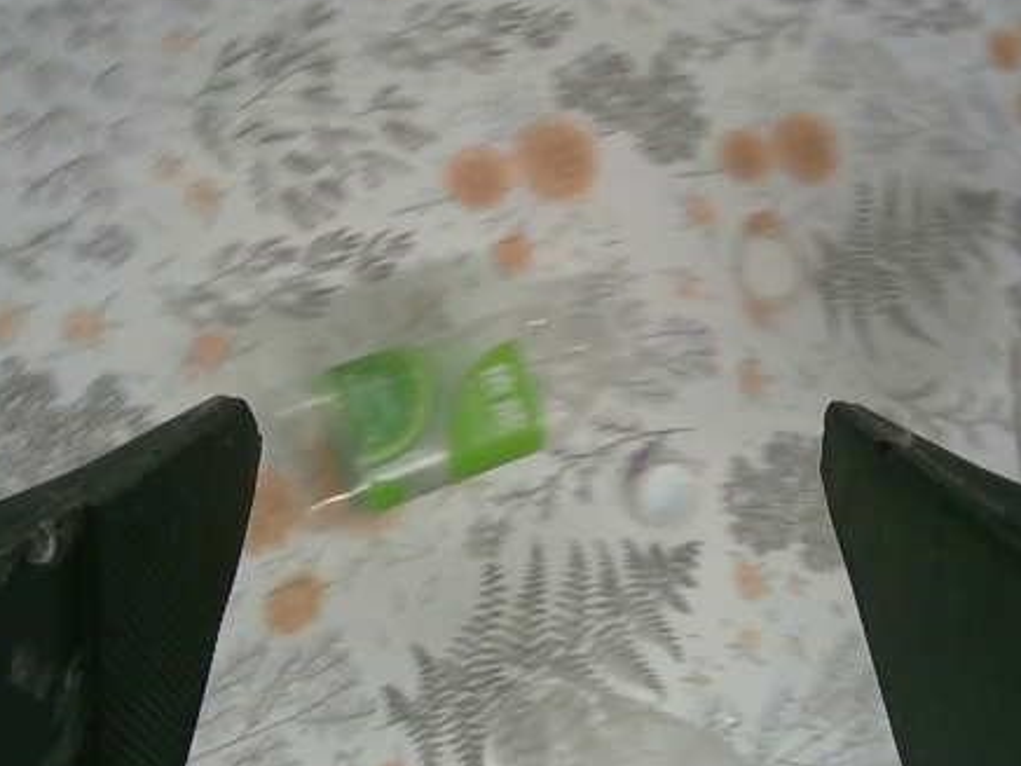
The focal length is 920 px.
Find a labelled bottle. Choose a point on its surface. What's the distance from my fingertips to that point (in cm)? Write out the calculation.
Where the fingertips would meet: pixel (535, 417), depth ~ 14.9 cm
Labelled bottle: pixel (399, 422), depth ~ 33.2 cm
Ahead = object depth - fingertip depth = 33.2 - 14.9 = 18.3 cm
Right of the fingertips ~ -4.8 cm
Down from the fingertips ~ 2.5 cm
Total distance = sqrt(ahead**2 + right**2 + down**2) = sqrt(18.3**2 + (-4.8)**2 + 2.5**2) = 19.1 cm
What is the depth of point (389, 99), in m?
0.41
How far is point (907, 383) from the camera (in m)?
0.49
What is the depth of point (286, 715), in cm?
35.4
